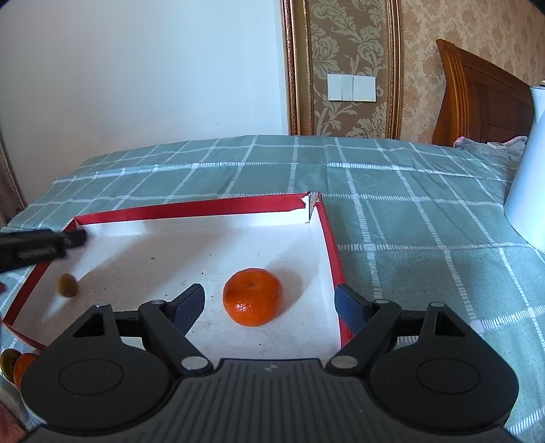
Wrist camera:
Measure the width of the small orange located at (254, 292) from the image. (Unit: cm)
approx. 4.3 centimetres
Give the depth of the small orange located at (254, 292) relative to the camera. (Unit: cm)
approx. 17.1 centimetres
